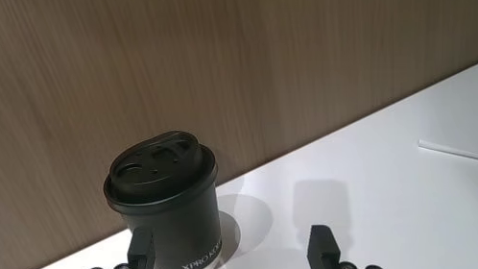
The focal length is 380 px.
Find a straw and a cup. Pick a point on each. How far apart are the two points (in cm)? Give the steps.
Straw: at (473, 154), depth ≈ 38.2 cm
Cup: at (163, 207), depth ≈ 26.1 cm
Difference in the image plane ≈ 30.1 cm
Depth difference = 38.2 − 26.1 = 12.1 cm
Straight-line distance = √(difference in the image plane² + depth difference²) = √(30.1² + 12.1²) = 32.4 cm
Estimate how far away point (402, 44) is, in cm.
48.2
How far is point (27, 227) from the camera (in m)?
0.354
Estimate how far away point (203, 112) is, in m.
0.392
